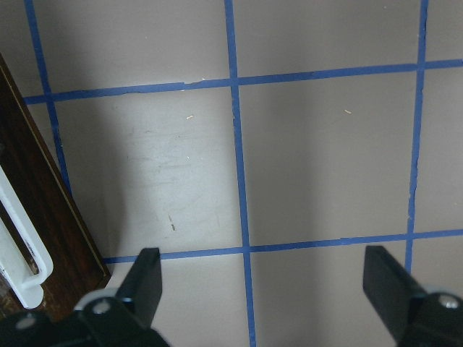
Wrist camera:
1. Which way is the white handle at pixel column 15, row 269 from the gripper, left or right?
Left, judging by the image.
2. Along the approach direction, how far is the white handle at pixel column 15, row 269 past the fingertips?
Approx. 0.135 meters.
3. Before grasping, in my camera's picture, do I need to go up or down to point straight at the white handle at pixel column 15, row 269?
Down.
